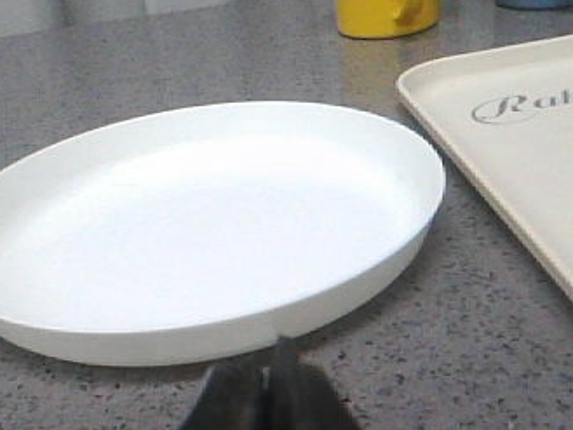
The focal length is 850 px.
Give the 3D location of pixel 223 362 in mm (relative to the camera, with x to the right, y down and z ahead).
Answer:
(-19, 44, 252)

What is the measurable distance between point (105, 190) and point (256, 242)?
0.301ft

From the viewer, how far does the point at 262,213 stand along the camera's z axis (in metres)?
0.336

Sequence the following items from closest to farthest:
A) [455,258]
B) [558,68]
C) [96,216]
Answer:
[455,258] → [96,216] → [558,68]

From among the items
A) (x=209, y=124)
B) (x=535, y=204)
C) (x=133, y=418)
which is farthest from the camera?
(x=209, y=124)

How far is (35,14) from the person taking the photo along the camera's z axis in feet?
2.193

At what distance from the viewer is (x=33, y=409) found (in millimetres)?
240

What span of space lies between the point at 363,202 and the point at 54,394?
0.467 feet

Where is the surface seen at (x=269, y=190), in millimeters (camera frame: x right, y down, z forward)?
(-7, -10, 354)

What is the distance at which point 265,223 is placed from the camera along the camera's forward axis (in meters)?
0.327

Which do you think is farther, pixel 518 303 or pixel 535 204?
pixel 535 204

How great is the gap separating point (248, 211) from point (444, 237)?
3.15 inches

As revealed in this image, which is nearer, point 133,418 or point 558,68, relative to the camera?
point 133,418

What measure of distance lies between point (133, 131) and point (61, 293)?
0.117 metres

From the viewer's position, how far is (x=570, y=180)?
1.058 ft

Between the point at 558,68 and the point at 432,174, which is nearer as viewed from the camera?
the point at 432,174

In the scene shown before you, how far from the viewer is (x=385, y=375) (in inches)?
9.29

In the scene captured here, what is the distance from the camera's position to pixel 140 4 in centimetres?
68.7

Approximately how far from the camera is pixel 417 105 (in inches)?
15.27

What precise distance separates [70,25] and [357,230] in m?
0.450

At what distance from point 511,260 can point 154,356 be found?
121 millimetres

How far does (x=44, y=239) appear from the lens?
335 millimetres

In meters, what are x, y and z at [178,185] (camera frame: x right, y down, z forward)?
(-0.047, -0.013, 0.371)
